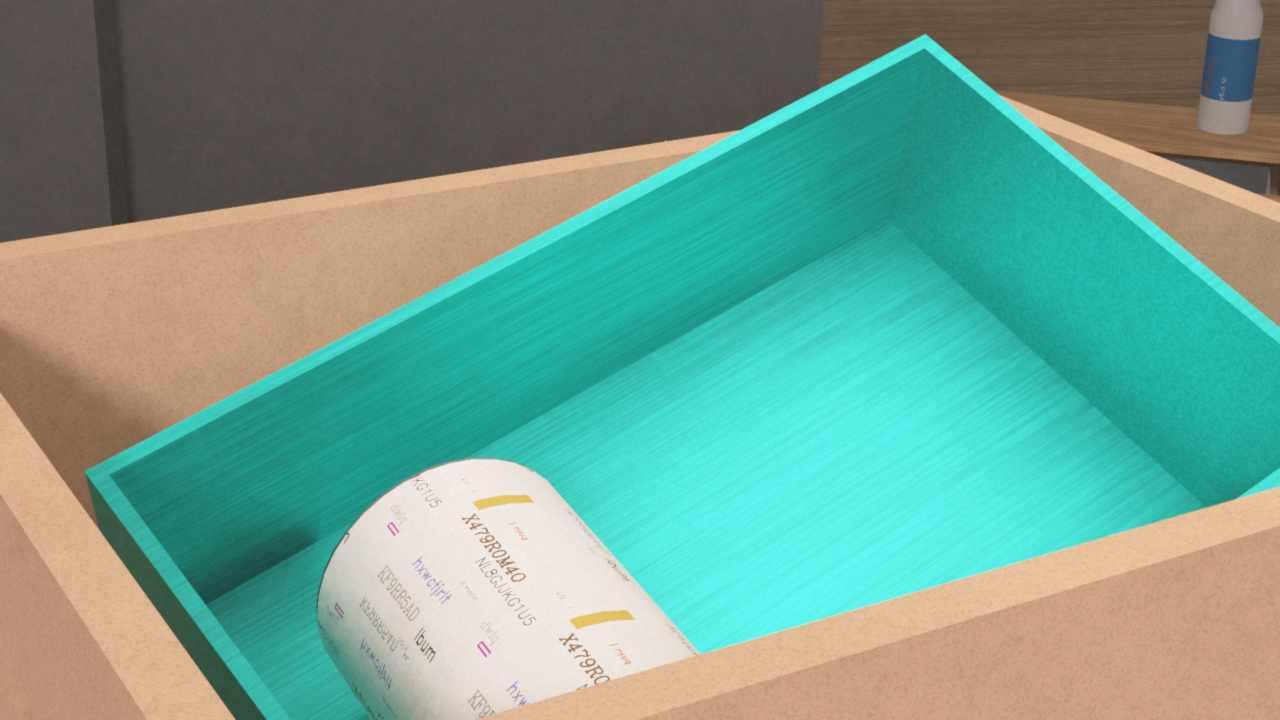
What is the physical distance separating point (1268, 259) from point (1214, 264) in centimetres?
2.3

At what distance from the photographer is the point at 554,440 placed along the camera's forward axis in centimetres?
63.0

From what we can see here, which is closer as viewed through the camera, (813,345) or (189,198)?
(813,345)

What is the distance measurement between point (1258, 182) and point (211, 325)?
2046mm

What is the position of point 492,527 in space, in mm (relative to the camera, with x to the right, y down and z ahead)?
(-36, 41, 513)

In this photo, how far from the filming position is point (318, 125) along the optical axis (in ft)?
2.596

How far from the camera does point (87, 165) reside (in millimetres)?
770

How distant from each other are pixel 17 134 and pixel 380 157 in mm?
133

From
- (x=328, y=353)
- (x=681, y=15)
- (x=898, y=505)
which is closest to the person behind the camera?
(x=328, y=353)

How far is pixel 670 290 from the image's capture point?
0.636 meters

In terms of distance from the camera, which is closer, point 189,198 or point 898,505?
point 898,505

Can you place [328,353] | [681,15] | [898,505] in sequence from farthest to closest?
[681,15] > [898,505] > [328,353]

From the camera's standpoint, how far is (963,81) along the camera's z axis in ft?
2.062

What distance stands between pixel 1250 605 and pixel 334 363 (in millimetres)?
240

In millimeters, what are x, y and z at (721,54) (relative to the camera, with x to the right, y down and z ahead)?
(30, -114, 779)

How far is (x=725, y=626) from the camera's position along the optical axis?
0.592 metres

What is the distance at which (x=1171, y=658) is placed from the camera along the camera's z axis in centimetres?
44.5

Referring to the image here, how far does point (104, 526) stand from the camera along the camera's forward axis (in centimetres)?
53.2

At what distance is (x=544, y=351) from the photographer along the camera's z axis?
612mm

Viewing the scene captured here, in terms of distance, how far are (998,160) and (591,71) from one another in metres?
0.202

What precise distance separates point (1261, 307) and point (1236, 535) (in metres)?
0.220

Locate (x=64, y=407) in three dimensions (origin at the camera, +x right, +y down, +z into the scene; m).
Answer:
(-0.167, 0.014, 0.606)
